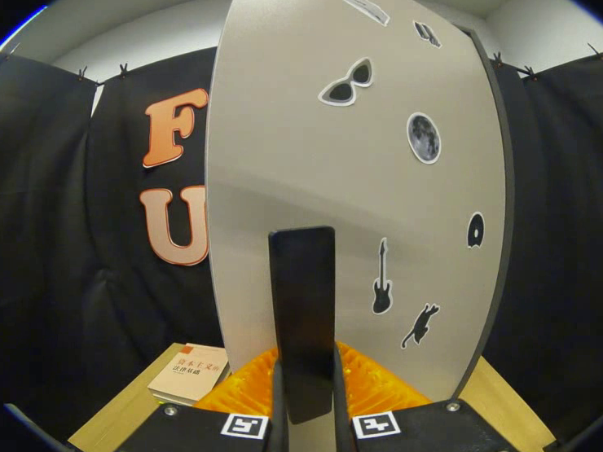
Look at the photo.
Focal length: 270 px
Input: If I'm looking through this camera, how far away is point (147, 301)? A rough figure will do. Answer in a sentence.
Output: The camera is separated from point (147, 301) by 833 millimeters.
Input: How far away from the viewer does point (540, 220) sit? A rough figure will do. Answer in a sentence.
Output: In camera coordinates, point (540, 220) has a depth of 710 millimeters.
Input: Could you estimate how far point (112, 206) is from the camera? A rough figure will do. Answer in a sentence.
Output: The range from the camera to point (112, 206) is 805 millimeters.
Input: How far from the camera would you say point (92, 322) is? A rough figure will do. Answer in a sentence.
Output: Point (92, 322) sits 723 millimeters from the camera.
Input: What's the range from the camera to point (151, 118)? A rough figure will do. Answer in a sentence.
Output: The depth of point (151, 118) is 788 millimeters.
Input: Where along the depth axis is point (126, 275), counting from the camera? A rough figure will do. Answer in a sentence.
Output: The camera's distance to point (126, 275) comes out to 821 millimeters.
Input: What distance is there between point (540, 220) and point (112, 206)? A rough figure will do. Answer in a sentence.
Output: The vector from point (540, 220) to point (112, 206) has a length of 1607 millimeters.
